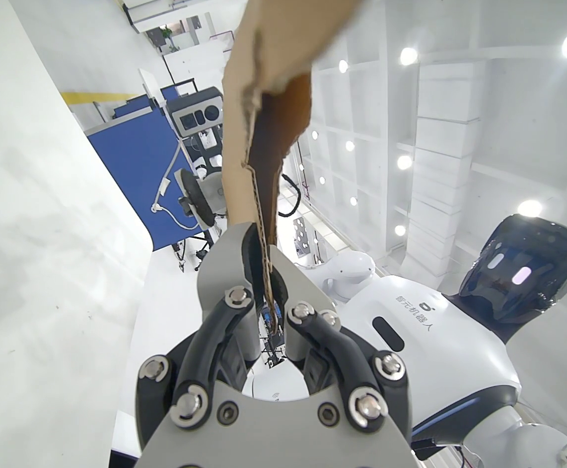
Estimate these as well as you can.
what is distance of the spot at (66,321) to the camera
I need it in millimeters. A rough figure will do.
280
closest to cam between the spot at (109,235) and the spot at (103,281)?
spot at (103,281)
Say how far the spot at (484,393) is from the spot at (164,127). I need it in millimeters. A rough figure will do.
1271
Need the closer of the spot at (35,387) and the spot at (484,393) to the camera.
spot at (35,387)
What's the as-the-crow-flies distance from the spot at (109,235) to the spot at (103,281), in millimeters? A rough figure will do.
115
Say which is nearer to the lens: the spot at (164,127) or the spot at (162,384).
spot at (162,384)
Report the point-to-point distance between the spot at (66,321) and the spot at (35,387). I need it in millimeters. A rough figure will do.
91
